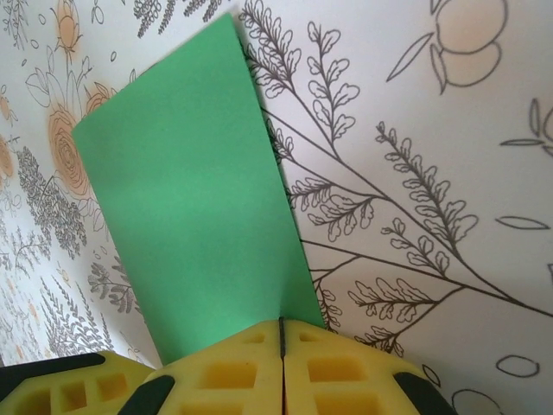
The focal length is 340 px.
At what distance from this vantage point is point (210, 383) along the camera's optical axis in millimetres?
68

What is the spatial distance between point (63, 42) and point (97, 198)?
0.062 metres

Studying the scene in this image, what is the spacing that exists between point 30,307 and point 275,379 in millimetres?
323

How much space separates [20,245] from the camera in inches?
10.03

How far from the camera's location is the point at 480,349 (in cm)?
6.2

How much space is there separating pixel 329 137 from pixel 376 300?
3.6 cm

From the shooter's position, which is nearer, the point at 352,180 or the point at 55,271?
the point at 352,180

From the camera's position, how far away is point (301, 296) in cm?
8.6

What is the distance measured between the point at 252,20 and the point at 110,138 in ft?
0.253

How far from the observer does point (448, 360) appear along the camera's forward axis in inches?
2.61

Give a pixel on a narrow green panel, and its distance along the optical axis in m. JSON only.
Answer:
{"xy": [191, 225], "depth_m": 0.106}

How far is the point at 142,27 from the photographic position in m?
0.096

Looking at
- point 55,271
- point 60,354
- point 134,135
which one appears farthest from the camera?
point 60,354

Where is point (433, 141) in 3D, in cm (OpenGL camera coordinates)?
(2.6, 1.1, -5.7)

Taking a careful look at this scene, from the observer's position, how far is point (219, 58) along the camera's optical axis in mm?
80

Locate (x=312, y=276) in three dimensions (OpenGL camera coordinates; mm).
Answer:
(8, -17, -82)

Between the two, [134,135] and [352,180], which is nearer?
[352,180]

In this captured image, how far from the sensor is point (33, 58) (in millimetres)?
148
